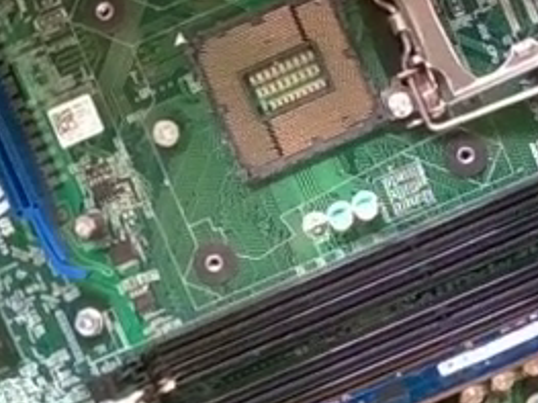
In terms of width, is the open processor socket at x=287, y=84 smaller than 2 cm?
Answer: Nope.
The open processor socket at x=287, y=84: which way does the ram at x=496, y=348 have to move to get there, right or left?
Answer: Left.
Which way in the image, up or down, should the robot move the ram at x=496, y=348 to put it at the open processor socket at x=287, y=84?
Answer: Up.
